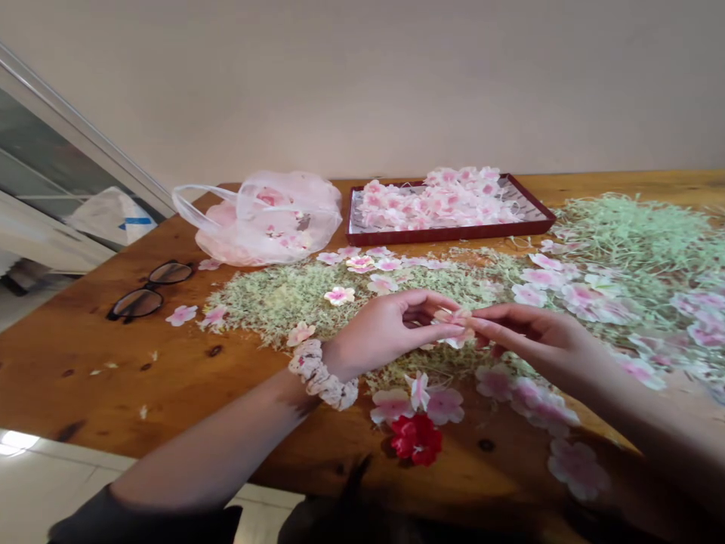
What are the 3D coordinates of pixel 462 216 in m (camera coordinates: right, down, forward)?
(0.166, -0.121, 0.380)

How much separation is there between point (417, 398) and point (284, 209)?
12.47 inches

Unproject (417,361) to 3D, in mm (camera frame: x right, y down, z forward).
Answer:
(59, 125, 247)

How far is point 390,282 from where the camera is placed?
0.318 metres

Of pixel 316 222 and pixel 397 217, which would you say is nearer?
pixel 397 217

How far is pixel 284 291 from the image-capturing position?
338mm

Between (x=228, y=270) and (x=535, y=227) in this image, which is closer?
(x=535, y=227)

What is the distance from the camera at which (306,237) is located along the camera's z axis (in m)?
0.418

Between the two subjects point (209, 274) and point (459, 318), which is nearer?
point (459, 318)

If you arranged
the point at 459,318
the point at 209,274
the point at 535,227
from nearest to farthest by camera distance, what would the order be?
the point at 459,318, the point at 535,227, the point at 209,274

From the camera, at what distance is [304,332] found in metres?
0.296

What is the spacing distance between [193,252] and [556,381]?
56.2 cm

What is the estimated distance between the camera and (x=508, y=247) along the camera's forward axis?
36.0 cm

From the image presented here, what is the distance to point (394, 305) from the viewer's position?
0.194 meters

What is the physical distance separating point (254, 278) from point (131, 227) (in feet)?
2.983

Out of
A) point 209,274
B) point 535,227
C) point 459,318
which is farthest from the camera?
point 209,274

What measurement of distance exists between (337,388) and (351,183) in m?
0.606

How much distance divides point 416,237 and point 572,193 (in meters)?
0.354

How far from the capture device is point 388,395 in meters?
0.227

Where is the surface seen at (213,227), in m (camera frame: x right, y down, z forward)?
(-0.208, -0.084, 0.350)

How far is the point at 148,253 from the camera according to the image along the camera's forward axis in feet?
1.596

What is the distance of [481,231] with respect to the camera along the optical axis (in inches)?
14.33

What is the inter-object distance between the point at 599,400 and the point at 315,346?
0.200 m
